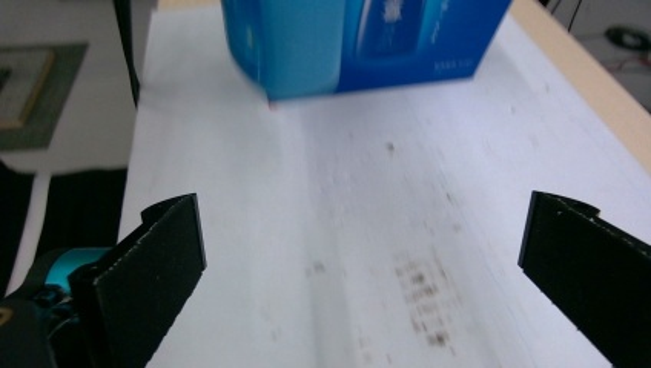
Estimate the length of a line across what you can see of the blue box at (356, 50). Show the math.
True size ≈ 27.9 cm
Opposite edges: (231, 50), (485, 50)
Size in pixels = 485 - 231 = 254 px
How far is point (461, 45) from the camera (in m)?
0.349
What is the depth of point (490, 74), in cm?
40.2
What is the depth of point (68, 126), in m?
1.270
